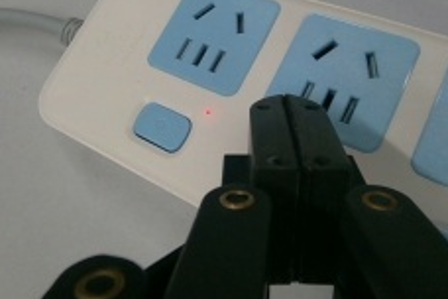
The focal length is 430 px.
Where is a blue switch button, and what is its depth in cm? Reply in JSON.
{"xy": [162, 126], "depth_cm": 12.7}
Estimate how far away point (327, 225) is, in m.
0.074
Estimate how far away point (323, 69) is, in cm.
11.9
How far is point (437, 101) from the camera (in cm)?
10.7
